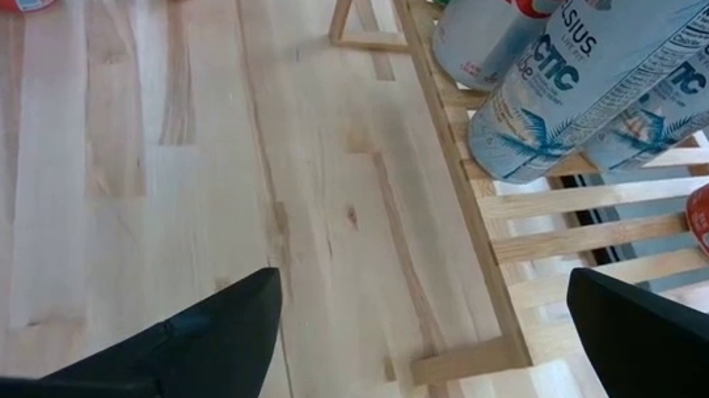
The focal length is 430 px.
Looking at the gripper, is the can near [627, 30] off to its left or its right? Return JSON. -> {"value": "right"}
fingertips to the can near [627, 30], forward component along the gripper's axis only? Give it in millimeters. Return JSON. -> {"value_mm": 81}
